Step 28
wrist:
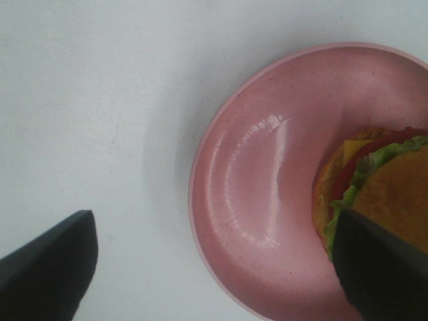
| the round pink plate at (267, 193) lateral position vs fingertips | 4.4 centimeters to the right |
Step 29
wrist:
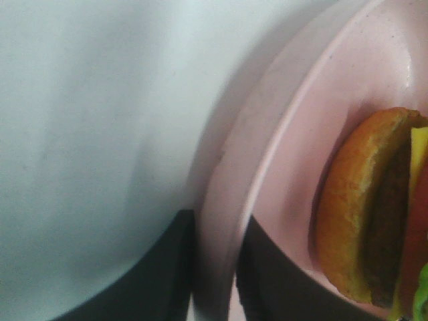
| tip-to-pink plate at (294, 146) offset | 3.3 centimeters to the right, 2.4 centimeters up and 2.6 centimeters forward |
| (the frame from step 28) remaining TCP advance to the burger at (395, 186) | 6.1 centimeters |
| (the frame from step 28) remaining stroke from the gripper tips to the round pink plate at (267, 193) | 12.7 centimeters |
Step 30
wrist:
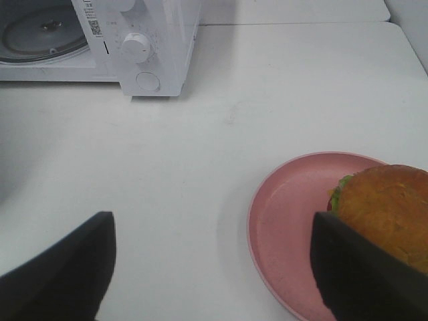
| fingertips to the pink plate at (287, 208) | 28.1 centimeters |
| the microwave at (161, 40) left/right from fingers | 6.4 centimeters to the left |
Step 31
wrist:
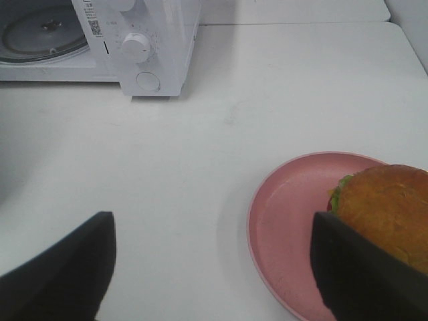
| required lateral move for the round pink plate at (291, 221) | right |
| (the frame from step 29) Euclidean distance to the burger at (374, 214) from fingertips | 7.2 centimeters |
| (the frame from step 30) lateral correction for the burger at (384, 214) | right |
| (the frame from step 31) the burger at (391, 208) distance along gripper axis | 13.4 centimeters |
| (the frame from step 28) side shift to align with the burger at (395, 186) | 10.0 centimeters to the right |
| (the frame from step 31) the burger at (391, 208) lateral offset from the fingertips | 14.7 centimeters to the right |
